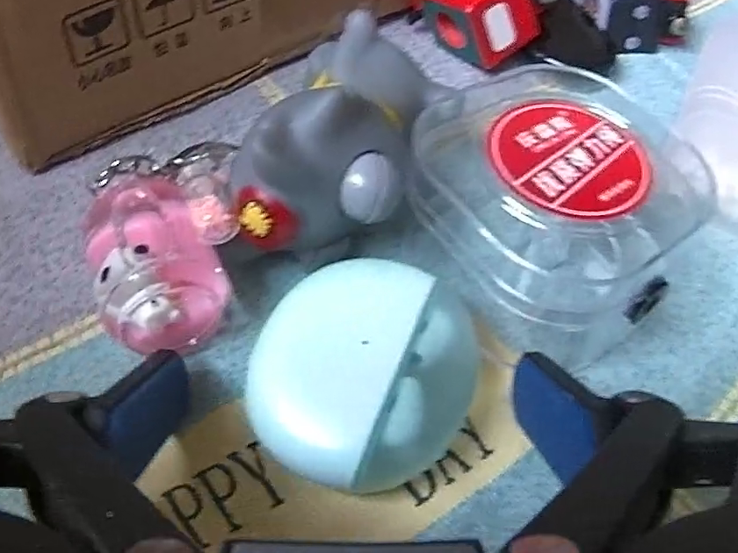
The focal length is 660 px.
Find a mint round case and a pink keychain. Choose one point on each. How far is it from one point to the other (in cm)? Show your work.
Mint round case: pixel (360, 384), depth: about 13.7 cm
Pink keychain: pixel (152, 269), depth: about 15.2 cm
Offset in the image plane: about 5.5 cm
Depth offset = 15.2 - 13.7 = 1.5 cm
Straight-line distance = sqrt(offset in the image plane^2 + depth offset^2) = sqrt(5.5^2 + 1.5^2) = 5.7 cm
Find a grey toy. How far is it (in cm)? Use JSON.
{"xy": [323, 163], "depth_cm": 15.0}
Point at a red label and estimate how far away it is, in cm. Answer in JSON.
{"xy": [560, 181], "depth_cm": 15.4}
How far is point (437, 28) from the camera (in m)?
0.255
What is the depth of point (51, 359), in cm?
16.1
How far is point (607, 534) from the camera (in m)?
0.062
